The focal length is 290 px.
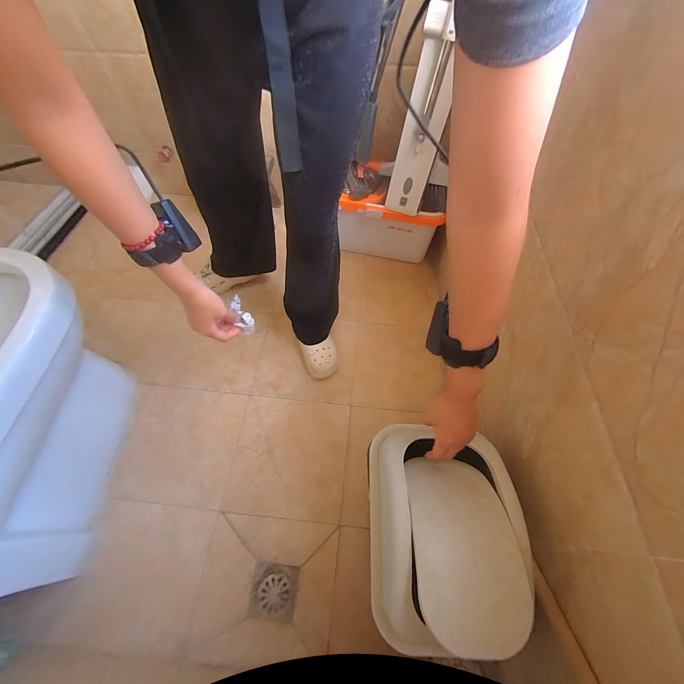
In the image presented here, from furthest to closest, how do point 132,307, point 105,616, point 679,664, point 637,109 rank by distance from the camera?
point 132,307 → point 105,616 → point 637,109 → point 679,664

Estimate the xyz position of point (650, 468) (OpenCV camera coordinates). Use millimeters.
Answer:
(301, 124, 286)

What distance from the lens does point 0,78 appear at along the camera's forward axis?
21.0cm

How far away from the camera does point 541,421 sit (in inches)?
17.94

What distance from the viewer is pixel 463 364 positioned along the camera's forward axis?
1.068ft

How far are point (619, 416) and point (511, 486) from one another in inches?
6.65

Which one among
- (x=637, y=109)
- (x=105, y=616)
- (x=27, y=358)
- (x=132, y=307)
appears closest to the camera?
(x=637, y=109)

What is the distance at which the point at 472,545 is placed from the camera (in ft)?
1.203

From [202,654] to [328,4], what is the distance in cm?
108.5

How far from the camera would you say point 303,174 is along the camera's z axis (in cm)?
47.8

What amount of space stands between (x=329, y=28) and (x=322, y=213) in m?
0.225

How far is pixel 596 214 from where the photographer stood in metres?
0.381

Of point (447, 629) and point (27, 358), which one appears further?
point (27, 358)

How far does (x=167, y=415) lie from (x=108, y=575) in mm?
363

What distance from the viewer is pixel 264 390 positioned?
0.879 metres

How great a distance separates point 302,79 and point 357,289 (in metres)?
0.727

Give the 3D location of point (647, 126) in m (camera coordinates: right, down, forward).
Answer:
(0.336, -0.236, 0.323)

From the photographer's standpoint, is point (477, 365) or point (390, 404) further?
point (390, 404)

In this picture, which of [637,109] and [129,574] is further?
[129,574]

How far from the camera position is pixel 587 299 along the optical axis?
1.253 ft

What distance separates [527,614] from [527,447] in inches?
8.82

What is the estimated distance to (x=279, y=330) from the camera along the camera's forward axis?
977 mm

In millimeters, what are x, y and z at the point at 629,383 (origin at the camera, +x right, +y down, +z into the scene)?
(309, 44, 315)
